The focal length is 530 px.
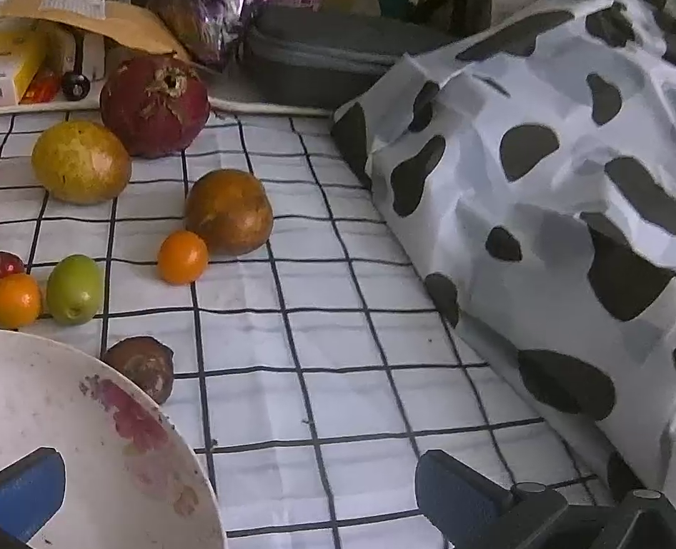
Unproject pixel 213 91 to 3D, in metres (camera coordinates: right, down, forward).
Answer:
(-0.100, -0.156, 0.425)

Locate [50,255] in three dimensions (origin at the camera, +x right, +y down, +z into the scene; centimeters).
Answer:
(-16.1, -1.3, 27.1)

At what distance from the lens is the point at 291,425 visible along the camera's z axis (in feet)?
0.747

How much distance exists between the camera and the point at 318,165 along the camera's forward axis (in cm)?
39.4

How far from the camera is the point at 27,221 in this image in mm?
285

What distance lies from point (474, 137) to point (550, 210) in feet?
0.228

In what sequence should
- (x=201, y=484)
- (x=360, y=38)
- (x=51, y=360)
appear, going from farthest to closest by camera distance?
(x=360, y=38) → (x=51, y=360) → (x=201, y=484)

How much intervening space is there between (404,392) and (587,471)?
0.111 metres

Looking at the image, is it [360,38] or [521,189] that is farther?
[360,38]

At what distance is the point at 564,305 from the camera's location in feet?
0.873

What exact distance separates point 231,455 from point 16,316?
12.2 cm

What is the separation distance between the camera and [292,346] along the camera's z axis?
0.263 m

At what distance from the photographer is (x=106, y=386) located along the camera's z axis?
0.189 m

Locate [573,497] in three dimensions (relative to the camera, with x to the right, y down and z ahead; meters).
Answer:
(0.123, 0.106, 0.234)

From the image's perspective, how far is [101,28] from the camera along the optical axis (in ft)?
1.184

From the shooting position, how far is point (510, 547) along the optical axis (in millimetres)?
69

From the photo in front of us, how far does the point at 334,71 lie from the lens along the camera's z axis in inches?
15.86

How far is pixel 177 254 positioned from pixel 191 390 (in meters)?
0.076

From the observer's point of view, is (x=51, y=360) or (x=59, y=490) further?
(x=51, y=360)

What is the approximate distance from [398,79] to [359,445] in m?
0.275

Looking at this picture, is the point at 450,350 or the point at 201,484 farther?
the point at 450,350

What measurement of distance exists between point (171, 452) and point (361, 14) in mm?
447

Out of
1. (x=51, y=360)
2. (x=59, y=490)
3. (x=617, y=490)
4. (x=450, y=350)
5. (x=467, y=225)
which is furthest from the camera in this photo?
(x=467, y=225)
